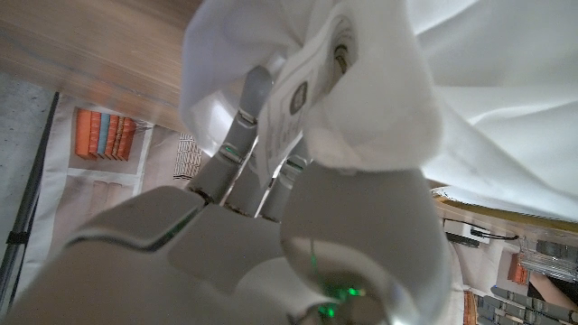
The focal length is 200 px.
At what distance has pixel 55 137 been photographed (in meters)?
0.504

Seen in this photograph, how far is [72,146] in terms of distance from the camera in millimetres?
524
